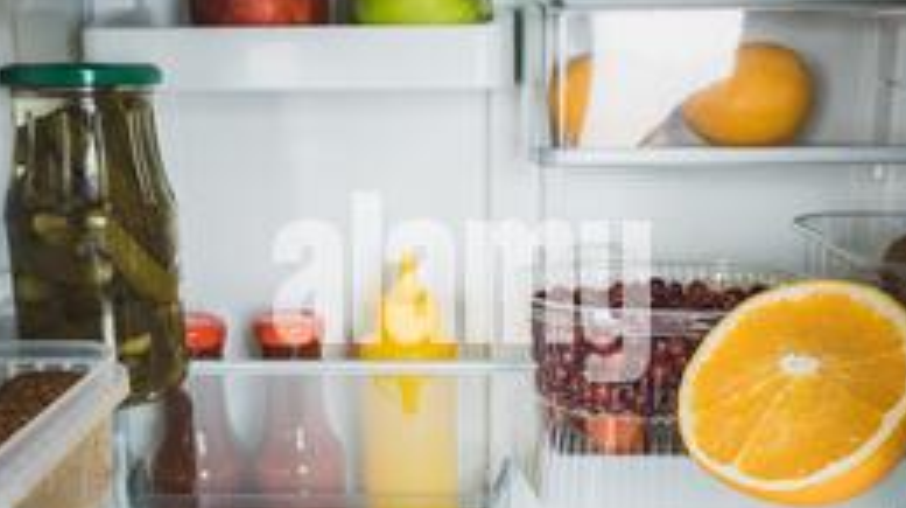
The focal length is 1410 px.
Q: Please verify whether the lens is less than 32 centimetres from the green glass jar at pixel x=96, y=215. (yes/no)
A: no
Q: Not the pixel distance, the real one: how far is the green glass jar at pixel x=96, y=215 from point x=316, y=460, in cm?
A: 17.7 centimetres
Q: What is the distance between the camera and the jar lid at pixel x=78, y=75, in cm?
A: 58.7 centimetres
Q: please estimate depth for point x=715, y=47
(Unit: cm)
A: 68.4 centimetres
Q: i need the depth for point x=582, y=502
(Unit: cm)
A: 70.7 centimetres
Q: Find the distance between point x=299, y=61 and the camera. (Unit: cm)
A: 64.9 centimetres
